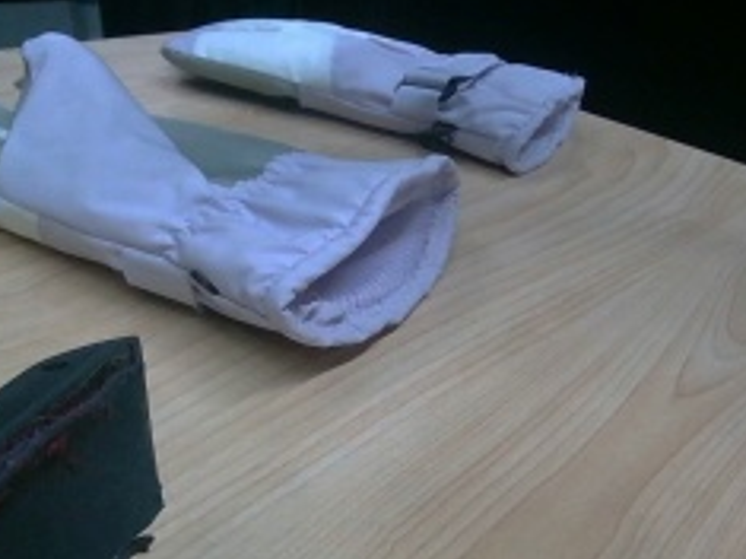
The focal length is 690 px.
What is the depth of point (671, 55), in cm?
49.3
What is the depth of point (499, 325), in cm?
23.9
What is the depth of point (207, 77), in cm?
41.0
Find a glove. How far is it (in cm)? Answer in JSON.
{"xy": [484, 106], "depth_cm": 34.9}
